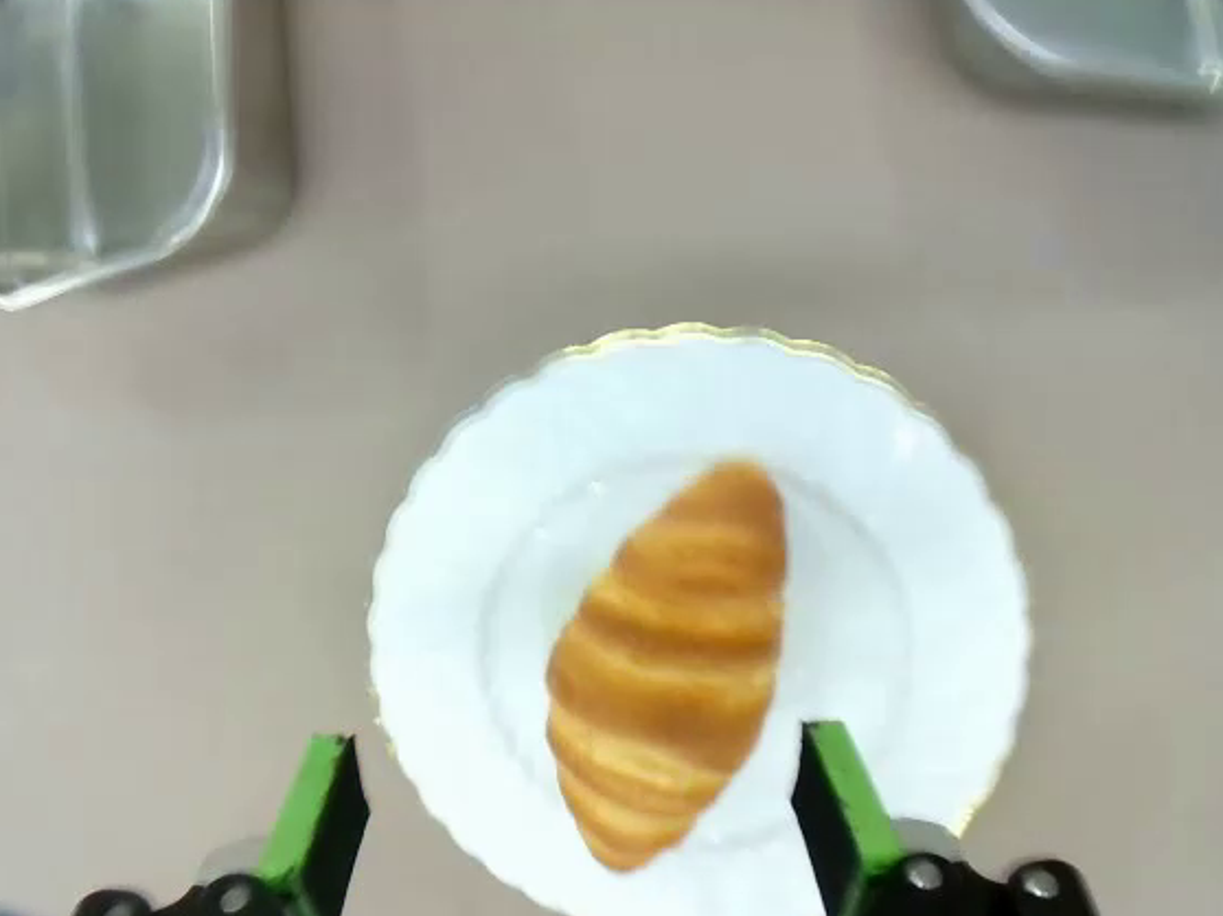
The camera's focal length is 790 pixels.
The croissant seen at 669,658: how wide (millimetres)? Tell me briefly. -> From the image, the width of the croissant seen at 669,658 is estimated at 66mm.
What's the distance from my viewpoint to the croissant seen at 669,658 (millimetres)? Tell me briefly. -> From where the picture was taken, the croissant seen at 669,658 is about 217mm away.
